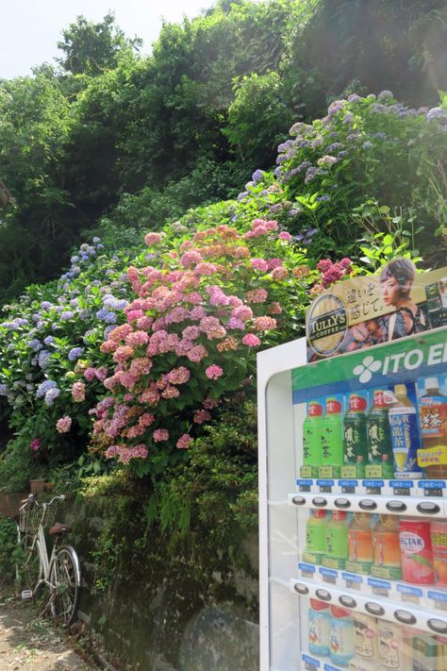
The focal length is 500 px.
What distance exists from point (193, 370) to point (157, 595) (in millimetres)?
1643

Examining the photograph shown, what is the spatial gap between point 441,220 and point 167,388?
304 cm

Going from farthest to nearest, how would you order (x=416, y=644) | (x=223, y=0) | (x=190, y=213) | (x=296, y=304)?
(x=223, y=0), (x=190, y=213), (x=296, y=304), (x=416, y=644)

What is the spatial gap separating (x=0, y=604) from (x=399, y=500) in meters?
5.43

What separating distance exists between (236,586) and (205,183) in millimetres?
10084

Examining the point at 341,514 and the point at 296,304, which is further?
the point at 296,304

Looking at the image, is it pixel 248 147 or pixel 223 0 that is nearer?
pixel 248 147

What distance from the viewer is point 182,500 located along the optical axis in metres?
3.58

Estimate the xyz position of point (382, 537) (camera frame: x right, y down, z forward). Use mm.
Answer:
(619, 786, 1964)

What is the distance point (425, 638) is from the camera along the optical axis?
1.85 metres

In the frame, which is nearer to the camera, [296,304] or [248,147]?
[296,304]

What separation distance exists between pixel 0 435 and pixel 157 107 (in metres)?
10.9

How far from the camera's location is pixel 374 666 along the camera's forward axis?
199 centimetres

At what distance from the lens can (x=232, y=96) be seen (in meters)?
13.9

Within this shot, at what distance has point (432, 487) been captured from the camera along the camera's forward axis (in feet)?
5.58

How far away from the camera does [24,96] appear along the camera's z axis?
16.5 metres

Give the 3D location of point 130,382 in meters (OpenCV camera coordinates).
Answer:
(-0.68, 0.34, 3.68)

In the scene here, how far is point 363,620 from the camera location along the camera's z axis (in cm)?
207

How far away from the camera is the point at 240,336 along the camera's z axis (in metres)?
3.77

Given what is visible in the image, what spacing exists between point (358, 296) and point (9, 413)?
771 centimetres

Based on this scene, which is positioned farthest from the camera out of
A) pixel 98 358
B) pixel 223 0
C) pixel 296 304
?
pixel 223 0

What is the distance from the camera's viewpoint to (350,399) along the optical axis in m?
2.20

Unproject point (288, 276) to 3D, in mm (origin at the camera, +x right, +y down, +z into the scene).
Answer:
(558, -513, 4352)
